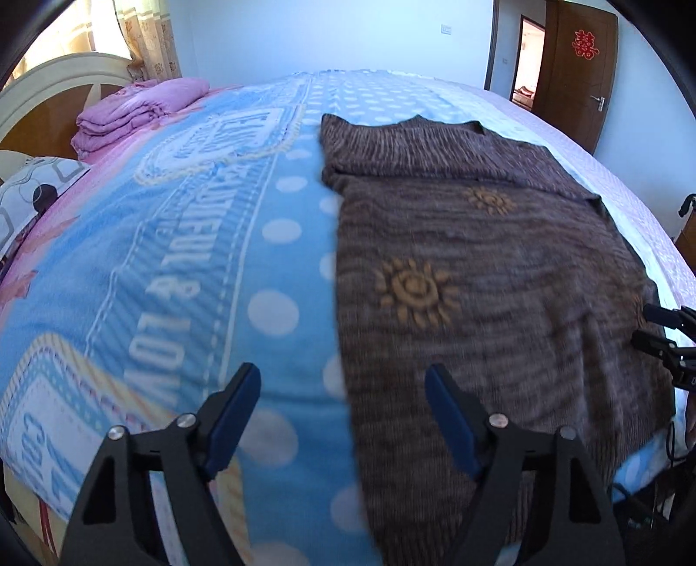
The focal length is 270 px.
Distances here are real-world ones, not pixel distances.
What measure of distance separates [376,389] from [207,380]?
90mm

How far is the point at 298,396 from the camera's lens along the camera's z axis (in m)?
0.125

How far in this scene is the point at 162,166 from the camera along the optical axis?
12.23 inches

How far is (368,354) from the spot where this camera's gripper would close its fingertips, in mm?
16

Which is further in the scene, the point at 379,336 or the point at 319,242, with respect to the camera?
the point at 319,242

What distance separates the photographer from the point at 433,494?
3.77 inches

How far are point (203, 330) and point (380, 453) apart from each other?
120 mm

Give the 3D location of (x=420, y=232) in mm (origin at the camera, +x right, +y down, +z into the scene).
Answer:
(61, -48, 190)

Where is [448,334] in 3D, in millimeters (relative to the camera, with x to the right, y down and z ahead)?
(61, 22, 140)

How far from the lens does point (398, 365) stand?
0.131 m

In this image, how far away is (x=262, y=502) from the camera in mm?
96

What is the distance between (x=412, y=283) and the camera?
160mm

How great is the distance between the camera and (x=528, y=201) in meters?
0.223

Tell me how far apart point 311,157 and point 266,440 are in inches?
11.08

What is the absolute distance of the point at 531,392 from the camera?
11.8 centimetres

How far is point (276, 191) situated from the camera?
230mm

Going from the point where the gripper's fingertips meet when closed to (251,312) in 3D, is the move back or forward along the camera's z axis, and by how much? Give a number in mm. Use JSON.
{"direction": "forward", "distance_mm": 22}

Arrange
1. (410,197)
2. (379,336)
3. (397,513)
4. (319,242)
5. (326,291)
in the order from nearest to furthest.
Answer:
1. (397,513)
2. (379,336)
3. (326,291)
4. (319,242)
5. (410,197)

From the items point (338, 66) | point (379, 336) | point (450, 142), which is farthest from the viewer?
point (338, 66)

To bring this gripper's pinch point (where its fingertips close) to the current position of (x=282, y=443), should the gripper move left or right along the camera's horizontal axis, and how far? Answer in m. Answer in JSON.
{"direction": "left", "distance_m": 0.027}

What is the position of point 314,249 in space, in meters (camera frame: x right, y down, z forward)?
(-0.018, -0.033, 0.182)

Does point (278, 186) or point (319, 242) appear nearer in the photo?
point (319, 242)

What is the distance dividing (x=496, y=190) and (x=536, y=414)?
228mm

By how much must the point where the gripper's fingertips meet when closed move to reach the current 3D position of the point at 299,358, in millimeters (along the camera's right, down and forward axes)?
(-21, -2, 6)

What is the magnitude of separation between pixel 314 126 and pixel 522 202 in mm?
317
